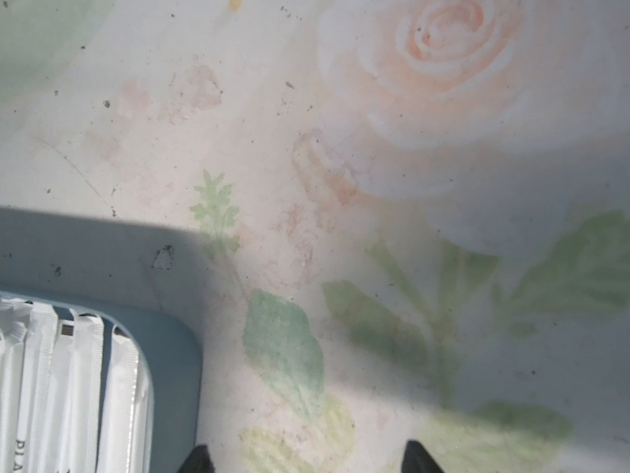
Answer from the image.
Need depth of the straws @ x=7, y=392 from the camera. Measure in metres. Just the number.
0.170
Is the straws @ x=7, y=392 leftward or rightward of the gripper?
left
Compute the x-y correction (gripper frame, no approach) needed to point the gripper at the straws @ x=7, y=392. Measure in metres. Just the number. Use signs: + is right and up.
-0.140, -0.043
